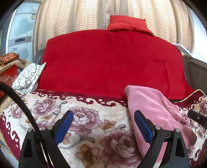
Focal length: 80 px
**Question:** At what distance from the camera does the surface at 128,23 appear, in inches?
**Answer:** approximately 19.8in

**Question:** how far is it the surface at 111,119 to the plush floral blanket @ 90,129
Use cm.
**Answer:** approximately 8.2cm

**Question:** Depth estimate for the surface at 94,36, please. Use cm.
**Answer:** approximately 51.8cm

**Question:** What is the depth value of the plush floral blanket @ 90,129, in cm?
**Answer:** approximately 23.7cm

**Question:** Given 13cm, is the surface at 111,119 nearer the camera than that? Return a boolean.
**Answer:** false

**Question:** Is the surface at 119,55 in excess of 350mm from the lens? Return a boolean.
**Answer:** true

